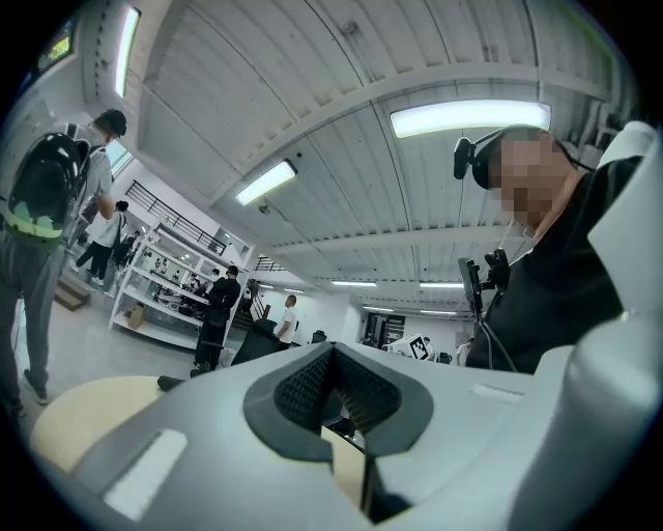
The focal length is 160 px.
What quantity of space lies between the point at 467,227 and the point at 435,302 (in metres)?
3.945

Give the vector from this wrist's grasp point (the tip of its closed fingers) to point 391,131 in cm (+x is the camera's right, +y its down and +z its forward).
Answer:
(54.6, -129.4, 103.1)

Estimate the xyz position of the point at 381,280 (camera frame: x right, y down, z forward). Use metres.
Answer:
(1.461, 0.466, 4.405)

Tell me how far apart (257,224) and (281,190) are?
4.688 ft

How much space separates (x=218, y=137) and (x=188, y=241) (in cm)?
181.4

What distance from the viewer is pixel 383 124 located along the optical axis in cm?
110.8

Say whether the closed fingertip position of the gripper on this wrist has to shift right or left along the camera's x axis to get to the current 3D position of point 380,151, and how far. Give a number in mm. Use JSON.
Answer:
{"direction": "right", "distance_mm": 499}

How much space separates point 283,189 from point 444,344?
21.720 ft

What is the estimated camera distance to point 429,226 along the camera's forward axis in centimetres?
210.3

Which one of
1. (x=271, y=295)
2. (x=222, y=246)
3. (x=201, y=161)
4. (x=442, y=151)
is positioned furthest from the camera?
(x=222, y=246)

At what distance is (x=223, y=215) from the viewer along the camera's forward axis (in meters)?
3.022

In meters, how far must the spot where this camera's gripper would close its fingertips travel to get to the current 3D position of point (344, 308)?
5.439

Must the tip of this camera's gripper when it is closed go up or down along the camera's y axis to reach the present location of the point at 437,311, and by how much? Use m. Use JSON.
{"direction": "down", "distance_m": 1.562}

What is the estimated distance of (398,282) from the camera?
4.123 meters

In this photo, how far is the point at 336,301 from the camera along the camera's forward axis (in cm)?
558.6

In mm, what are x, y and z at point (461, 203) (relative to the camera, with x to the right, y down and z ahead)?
(1625, -760, 1550)

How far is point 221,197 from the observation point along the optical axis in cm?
244.3

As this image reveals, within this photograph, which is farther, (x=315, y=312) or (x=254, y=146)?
(x=315, y=312)

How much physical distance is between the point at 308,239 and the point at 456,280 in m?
3.690

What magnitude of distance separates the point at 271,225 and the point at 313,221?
1.051 m

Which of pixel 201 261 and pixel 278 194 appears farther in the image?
pixel 201 261

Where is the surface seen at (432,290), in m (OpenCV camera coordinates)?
(2.939, 0.769, 4.061)

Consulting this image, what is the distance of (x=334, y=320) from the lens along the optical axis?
533.6 centimetres

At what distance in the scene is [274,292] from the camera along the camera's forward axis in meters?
6.803

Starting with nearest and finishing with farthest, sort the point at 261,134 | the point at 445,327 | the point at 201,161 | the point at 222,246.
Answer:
the point at 261,134 < the point at 201,161 < the point at 445,327 < the point at 222,246

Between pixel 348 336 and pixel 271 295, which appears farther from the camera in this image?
pixel 271 295

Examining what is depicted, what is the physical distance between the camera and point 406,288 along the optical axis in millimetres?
4397
